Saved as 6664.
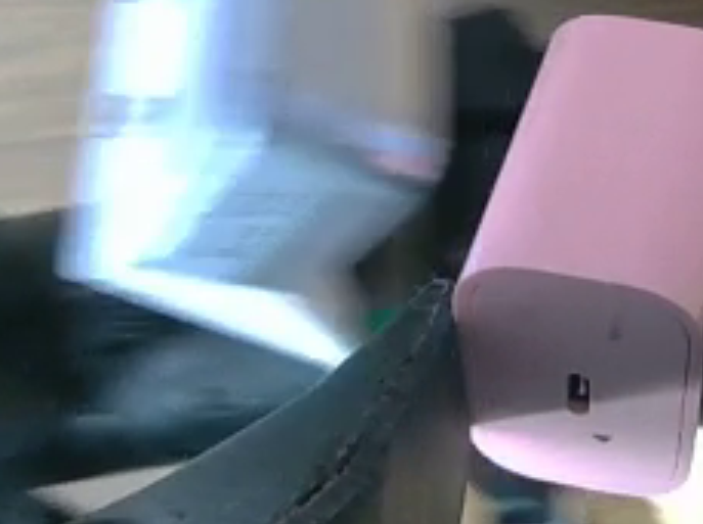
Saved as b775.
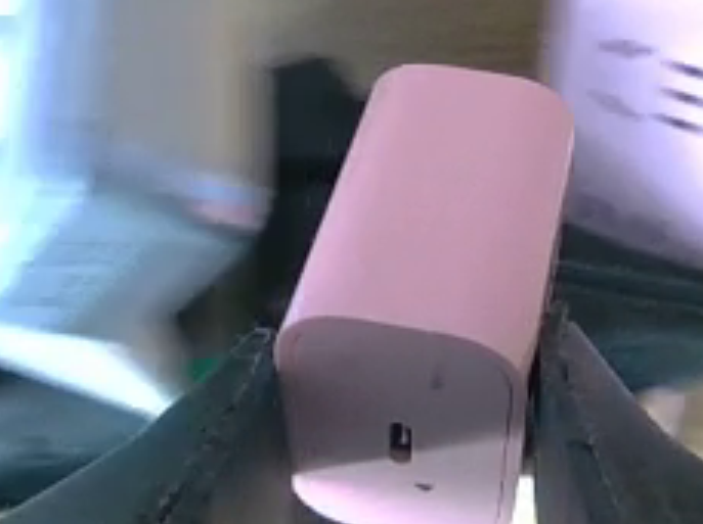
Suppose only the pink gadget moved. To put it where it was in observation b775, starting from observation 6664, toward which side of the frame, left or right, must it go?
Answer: left
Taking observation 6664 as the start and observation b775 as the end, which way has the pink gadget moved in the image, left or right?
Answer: left
